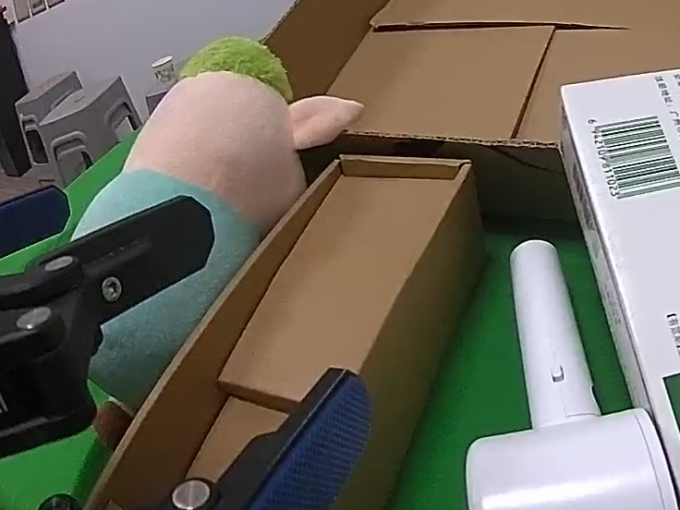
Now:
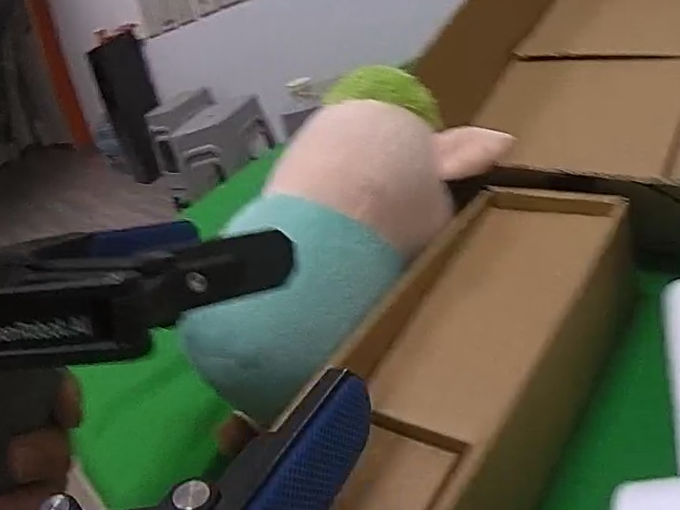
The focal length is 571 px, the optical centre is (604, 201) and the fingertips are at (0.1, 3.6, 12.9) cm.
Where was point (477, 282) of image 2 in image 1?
[330, 250]
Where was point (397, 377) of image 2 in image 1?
[257, 347]
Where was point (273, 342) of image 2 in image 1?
[137, 319]
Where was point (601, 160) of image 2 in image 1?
[450, 126]
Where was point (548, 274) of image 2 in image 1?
[397, 240]
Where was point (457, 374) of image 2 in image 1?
[311, 339]
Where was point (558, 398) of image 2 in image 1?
[410, 359]
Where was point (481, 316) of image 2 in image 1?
[332, 282]
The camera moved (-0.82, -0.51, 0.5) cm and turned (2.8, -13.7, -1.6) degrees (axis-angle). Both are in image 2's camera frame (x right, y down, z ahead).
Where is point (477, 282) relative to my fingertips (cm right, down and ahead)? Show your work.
In image 1: (330, 250)
Lens distortion: too large to triangulate
Depth by eye ≈ 24.0 cm
Right of the camera ≈ -5.5 cm
Down from the camera ≈ 3.5 cm
From the fingertips = (right, down, depth) - fingertips = (-5.5, 3.5, 24.0) - (0.1, 3.6, 12.9) = (-5.6, -0.1, 11.1) cm
Would closing now pinch that exact spot? no
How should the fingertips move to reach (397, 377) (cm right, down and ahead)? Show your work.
In image 1: (257, 347)
Lens distortion: too large to triangulate
Depth by eye ≈ 20.4 cm
Right of the camera ≈ -8.0 cm
Down from the camera ≈ 6.9 cm
From the fingertips = (right, down, depth) - fingertips = (-8.0, 6.9, 20.4) - (0.1, 3.6, 12.9) = (-8.1, 3.3, 7.5) cm
Would closing now pinch that exact spot? no
